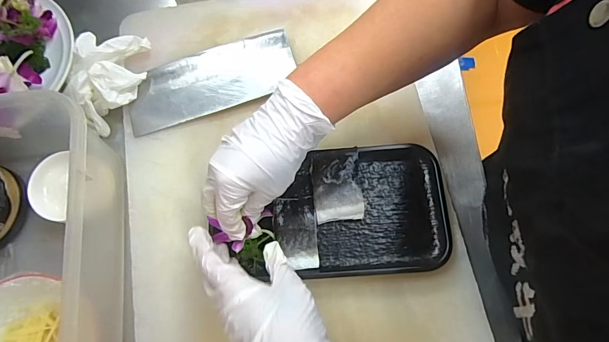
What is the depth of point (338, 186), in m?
0.375
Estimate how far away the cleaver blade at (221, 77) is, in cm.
44.5
